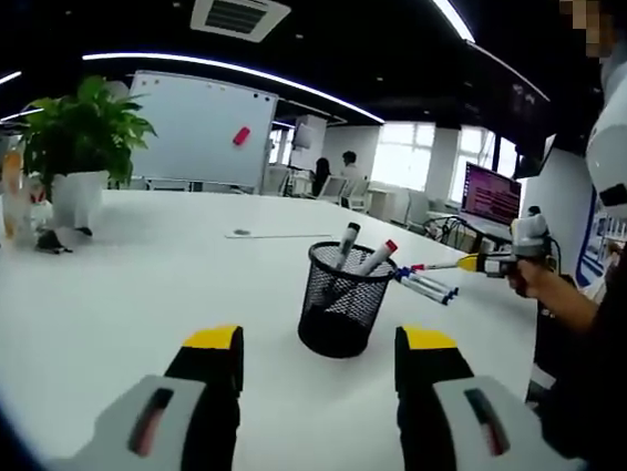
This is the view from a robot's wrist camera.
Q1. farther from camera: the surface at (439,171) or the surface at (211,290)?
A1. My answer is the surface at (439,171).

Q2. Compare the depth of the surface at (287,381) and the surface at (286,239); which is closer to the camera?
A2. The surface at (287,381).

Q3. Ranking the surface at (310,301) and the surface at (394,329) by distance from the camera, which comes out farther?
A3. The surface at (394,329) is the farther one.

Q4. What is the true 3D distance from the surface at (394,329) to the surface at (439,171)? I need it in mm.
A4. I'd say 4547mm.

Q5. What is the distance between the camera and the surface at (329,147)? I need it in mm.
A5. It's roughly 5772mm from the lens.

Q6. If you measured straight from the surface at (310,301) to the surface at (287,381) with a ruler, what would you get? I need it in mm.
A6. Approximately 83mm.

Q7. How much is the distance from the surface at (211,290) to the surface at (286,239)? I need it in mm.
A7. Somewhere around 291mm.

